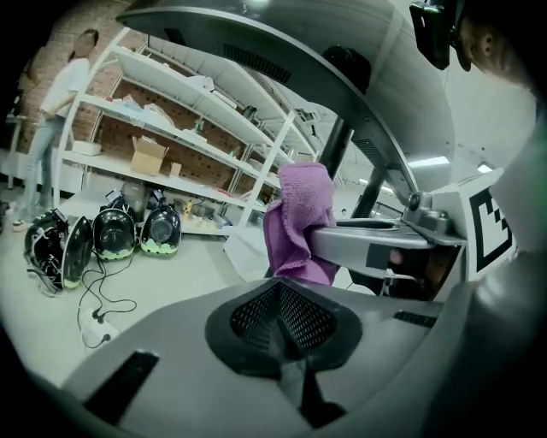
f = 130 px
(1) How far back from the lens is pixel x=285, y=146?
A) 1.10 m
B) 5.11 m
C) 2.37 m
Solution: C
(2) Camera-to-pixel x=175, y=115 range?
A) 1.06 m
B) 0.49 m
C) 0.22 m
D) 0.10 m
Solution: A
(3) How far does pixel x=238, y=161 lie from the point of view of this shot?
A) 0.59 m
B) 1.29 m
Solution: B
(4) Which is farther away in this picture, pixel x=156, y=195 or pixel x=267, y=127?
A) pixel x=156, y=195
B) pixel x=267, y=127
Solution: B
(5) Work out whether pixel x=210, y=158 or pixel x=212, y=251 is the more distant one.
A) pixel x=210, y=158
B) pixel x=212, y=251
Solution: A
